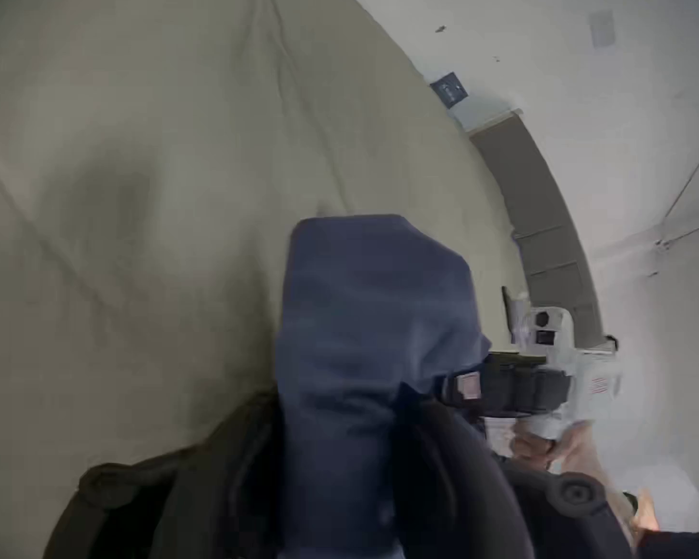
What is the distance between the camera and the point at (172, 410)?
Around 6.9 centimeters.

Camera-to-point at (345, 50) range?
Around 28.0 centimeters.

Is the gap between the camera and the point at (497, 130) smaller than 200 centimeters? Reply YES or NO.
YES.

